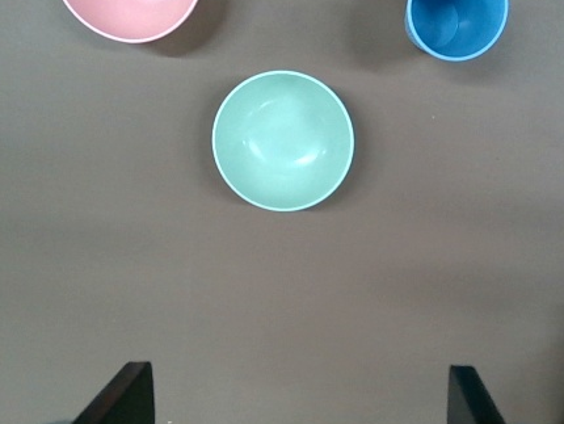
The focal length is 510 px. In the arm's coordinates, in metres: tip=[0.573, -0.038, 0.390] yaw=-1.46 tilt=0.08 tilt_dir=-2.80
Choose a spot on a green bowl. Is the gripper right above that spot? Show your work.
Green bowl: at (281, 125)
Spot straight below the gripper: (318, 181)
Gap right in the picture ≈ -0.038 m
Gap up in the picture ≈ 0.057 m
Picture right, in the arm's axes = (cos(yaw), sin(yaw)) = (cos(-1.46), sin(-1.46)) = (0.111, -0.994)
Picture up, in the arm's axes = (-sin(yaw), cos(yaw)) = (0.994, 0.111)
Move = gap right × picture right + gap up × picture up = -0.038 × (0.111, -0.994) + 0.057 × (0.994, 0.111) = (0.052, 0.044) m
Target = tip + move = (0.573, -0.038) + (0.052, 0.044) = (0.625, 0.006) m
Length of the move = √(0.052² + 0.044²) = 0.068 m
Lined up (within 0.02 m)? 0.068 ≥ 0.02, so no
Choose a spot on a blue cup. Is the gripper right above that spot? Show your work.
Blue cup: at (457, 7)
Spot straight below the gripper: (318, 181)
Gap right in the picture ≈ 0.142 m
Gap up in the picture ≈ 0.172 m
Picture right, in the arm's axes = (cos(yaw), sin(yaw)) = (cos(-1.46), sin(-1.46)) = (0.111, -0.994)
Picture up, in the arm's axes = (-sin(yaw), cos(yaw)) = (0.994, 0.111)
Move = gap right × picture right + gap up × picture up = 0.142 × (0.111, -0.994) + 0.172 × (0.994, 0.111) = (0.187, -0.122) m
Target = tip + move = (0.573, -0.038) + (0.187, -0.122) = (0.760, -0.160) m
Length of the move = √(0.187² + (-0.122)²) = 0.223 m
Lined up (within 0.02 m)? 0.223 ≥ 0.02, so no
